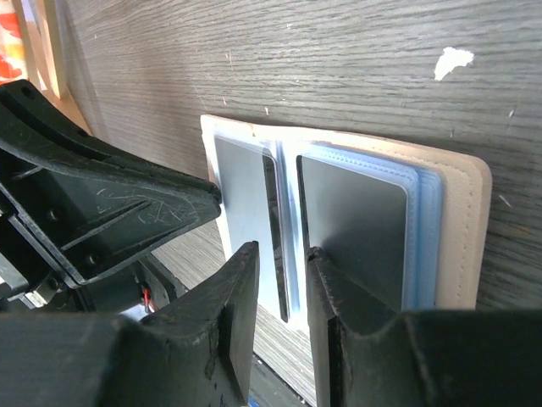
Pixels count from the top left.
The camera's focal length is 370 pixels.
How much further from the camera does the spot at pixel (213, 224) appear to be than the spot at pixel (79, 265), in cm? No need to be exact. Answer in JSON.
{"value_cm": 5}
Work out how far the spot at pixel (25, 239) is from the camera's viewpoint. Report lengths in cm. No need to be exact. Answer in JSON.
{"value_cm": 19}
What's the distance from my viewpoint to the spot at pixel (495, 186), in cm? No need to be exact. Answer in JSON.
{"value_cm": 9}
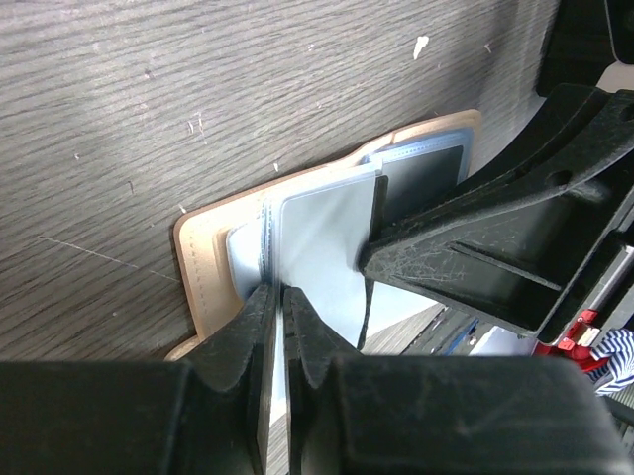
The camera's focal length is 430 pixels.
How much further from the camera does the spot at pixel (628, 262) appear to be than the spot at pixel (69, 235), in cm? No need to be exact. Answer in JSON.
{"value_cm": 7}
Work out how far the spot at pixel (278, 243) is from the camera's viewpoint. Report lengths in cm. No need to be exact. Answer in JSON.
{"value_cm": 14}
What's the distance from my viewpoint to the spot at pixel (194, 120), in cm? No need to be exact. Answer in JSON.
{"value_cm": 11}
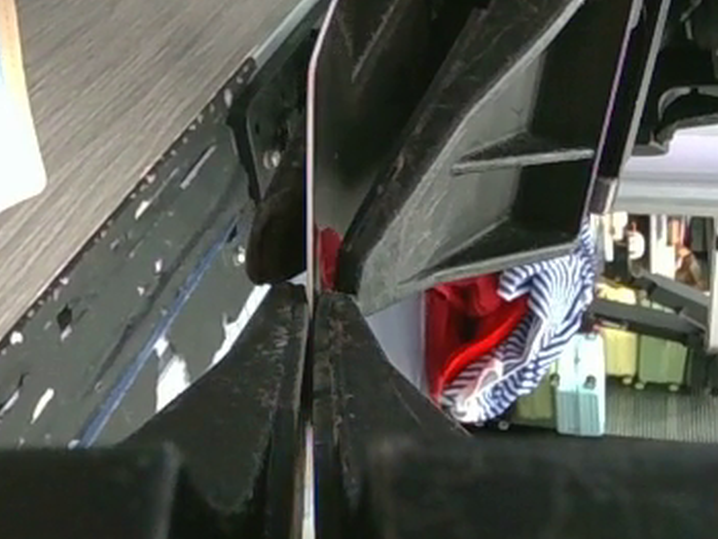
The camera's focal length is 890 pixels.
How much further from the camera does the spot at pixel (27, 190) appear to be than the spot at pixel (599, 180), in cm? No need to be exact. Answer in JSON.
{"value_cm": 6}
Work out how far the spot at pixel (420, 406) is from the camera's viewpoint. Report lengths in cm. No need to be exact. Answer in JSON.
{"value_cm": 9}
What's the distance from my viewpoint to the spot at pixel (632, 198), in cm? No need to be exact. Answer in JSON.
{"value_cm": 84}
